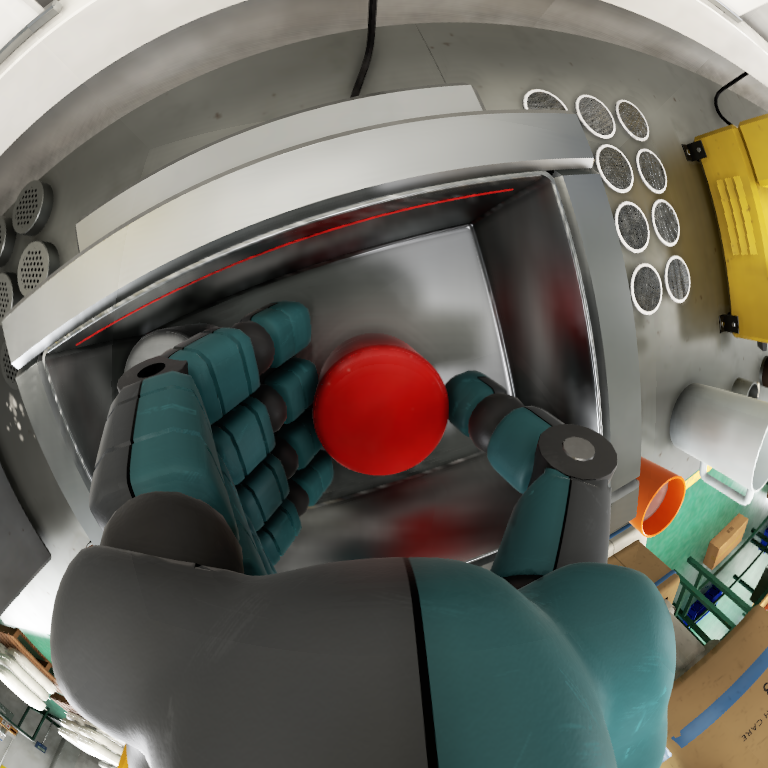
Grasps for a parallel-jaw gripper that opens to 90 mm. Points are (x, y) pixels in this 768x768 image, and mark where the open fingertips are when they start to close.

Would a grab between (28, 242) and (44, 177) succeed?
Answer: Yes

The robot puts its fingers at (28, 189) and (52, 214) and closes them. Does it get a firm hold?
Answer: Yes

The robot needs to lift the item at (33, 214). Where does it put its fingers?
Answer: [[26, 242], [47, 176]]

